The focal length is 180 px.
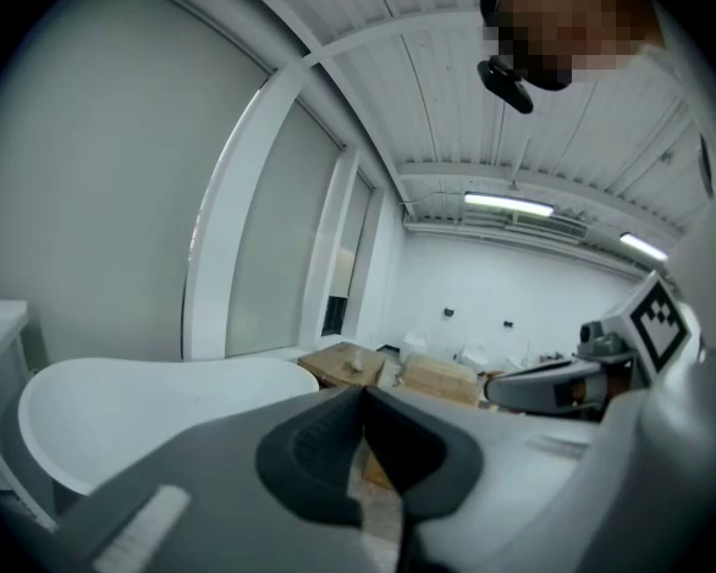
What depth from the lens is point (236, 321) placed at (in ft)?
4.039

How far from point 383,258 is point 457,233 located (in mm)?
1837

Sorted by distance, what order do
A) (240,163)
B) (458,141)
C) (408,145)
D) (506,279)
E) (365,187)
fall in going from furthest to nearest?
1. (506,279)
2. (365,187)
3. (408,145)
4. (458,141)
5. (240,163)

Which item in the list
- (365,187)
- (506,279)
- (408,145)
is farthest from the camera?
(506,279)

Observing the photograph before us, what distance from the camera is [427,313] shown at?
3.782 metres

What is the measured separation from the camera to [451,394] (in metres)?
1.117

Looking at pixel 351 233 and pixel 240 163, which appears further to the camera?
pixel 351 233

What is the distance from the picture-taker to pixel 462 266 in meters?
3.585

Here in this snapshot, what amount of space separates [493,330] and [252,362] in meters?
4.055

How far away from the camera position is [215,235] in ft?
2.841

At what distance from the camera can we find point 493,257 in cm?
333.4

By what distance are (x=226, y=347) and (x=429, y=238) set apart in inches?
161.20

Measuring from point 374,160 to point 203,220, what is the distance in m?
2.238

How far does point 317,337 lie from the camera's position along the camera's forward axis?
1.853 m

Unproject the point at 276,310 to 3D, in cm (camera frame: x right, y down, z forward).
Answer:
(-74.1, 21.9, 158.4)

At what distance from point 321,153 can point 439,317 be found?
353.5 centimetres

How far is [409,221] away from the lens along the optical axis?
12.429 ft

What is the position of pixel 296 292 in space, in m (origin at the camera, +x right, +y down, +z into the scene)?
(-0.616, 0.058, 1.780)

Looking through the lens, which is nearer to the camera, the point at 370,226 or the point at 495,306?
the point at 370,226

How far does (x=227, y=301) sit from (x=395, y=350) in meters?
3.629

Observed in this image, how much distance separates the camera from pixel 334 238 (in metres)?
1.848

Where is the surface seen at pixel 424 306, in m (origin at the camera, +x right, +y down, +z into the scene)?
(1.440, 0.416, 3.819)

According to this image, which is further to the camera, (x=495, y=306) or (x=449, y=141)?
(x=495, y=306)
